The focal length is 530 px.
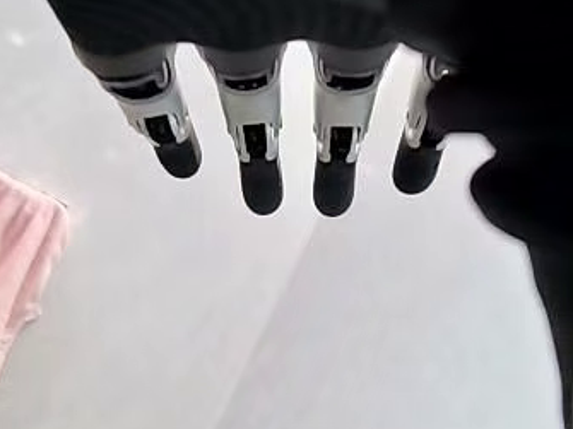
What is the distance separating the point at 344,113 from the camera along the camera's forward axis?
141 mm

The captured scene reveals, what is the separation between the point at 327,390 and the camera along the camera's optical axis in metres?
0.98

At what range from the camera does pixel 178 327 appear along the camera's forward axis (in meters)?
1.00

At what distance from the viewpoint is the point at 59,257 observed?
0.84m

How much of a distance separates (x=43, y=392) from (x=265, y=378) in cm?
43.0

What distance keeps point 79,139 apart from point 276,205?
697 mm

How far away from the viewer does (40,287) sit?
2.675 ft

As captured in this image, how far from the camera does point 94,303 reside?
0.90 m

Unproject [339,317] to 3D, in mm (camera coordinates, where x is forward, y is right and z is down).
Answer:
(1056, 107, 207)

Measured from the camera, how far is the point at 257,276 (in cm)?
109.2

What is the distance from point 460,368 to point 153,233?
0.57m

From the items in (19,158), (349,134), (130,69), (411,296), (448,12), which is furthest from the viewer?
(411,296)

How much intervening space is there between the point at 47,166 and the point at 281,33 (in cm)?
81.3

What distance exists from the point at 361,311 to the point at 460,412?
0.28 metres

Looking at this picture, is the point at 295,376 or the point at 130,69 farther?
the point at 295,376

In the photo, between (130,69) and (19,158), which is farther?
(19,158)

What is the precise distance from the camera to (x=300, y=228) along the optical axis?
1.13 meters

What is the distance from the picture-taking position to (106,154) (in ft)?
2.83

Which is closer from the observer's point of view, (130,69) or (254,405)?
(130,69)

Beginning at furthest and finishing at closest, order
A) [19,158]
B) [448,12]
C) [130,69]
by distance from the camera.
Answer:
[19,158] → [130,69] → [448,12]

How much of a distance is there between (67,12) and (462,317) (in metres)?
0.90

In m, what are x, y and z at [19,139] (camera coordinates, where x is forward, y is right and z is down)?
(0.783, -0.371, -0.100)

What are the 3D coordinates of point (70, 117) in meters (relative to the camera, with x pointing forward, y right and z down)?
(0.819, -0.312, -0.136)
